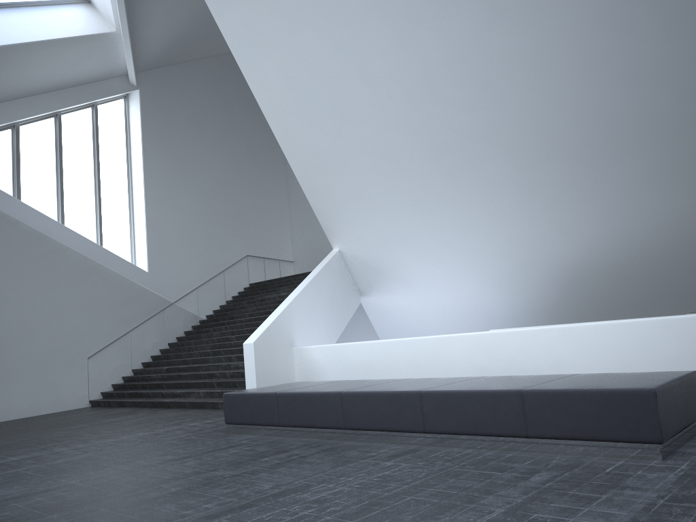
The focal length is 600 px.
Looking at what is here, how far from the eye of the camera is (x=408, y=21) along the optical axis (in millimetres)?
9686

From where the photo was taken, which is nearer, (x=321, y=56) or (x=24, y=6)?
(x=321, y=56)

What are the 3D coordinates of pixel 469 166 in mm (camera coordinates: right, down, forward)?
(2342, -1830, 11634)

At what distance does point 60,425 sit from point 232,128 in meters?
14.4

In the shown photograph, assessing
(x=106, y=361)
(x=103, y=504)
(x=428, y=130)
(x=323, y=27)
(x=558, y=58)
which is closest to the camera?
(x=103, y=504)

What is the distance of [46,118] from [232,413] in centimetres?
1211

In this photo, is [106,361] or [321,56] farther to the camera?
[106,361]

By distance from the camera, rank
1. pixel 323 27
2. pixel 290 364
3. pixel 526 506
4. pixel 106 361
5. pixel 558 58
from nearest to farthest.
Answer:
pixel 526 506
pixel 558 58
pixel 323 27
pixel 290 364
pixel 106 361

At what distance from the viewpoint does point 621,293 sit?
40.3 feet

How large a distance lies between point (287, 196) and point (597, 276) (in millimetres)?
16492

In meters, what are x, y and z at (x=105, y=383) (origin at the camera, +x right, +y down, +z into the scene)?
(-6.61, 3.34, 16.40)

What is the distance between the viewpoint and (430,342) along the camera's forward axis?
35.4ft

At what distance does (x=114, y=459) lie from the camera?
7165 millimetres

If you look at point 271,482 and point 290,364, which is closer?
point 271,482

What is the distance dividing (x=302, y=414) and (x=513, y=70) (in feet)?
20.0

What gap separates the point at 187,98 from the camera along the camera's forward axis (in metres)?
21.2

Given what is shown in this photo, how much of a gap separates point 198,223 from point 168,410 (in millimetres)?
9204

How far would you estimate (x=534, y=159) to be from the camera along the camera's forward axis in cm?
1063

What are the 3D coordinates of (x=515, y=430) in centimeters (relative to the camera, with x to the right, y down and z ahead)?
(156, 157, 559)

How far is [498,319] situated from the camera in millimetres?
15622

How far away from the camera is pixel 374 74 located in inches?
433

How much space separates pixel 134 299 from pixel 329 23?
10.7 meters

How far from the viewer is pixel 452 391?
608 cm
